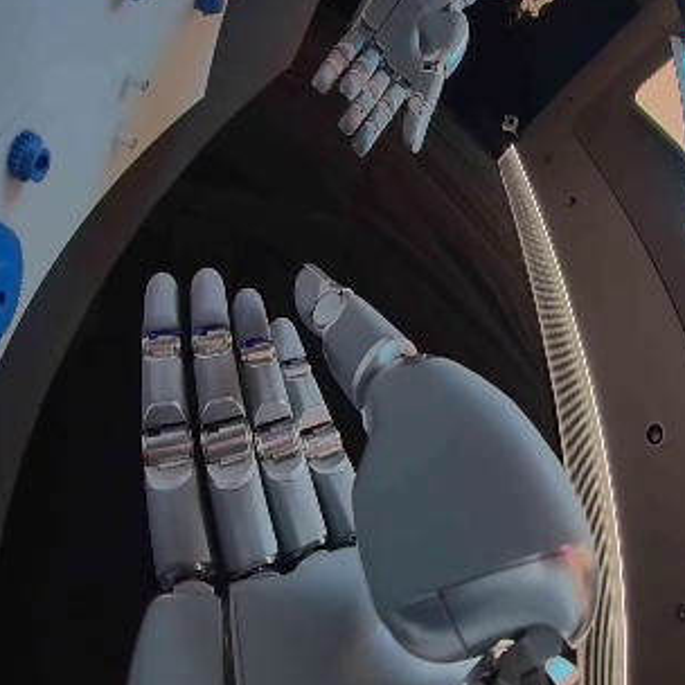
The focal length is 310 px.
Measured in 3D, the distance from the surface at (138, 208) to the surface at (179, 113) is 9.9 cm.
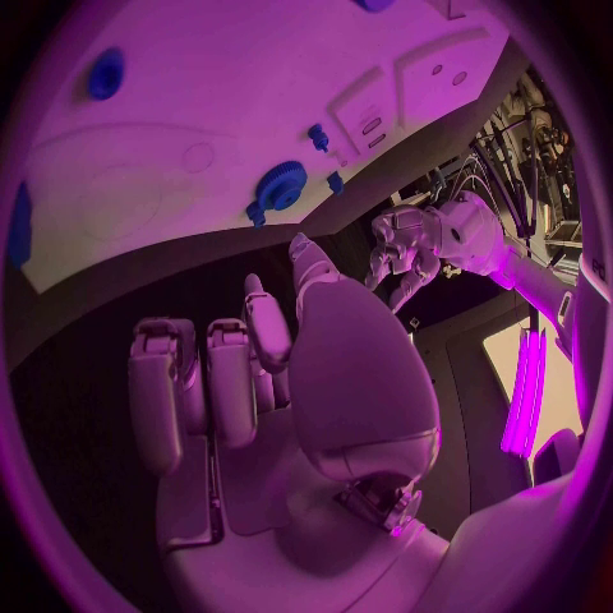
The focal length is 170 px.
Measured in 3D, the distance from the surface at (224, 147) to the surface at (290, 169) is 7.3 cm.
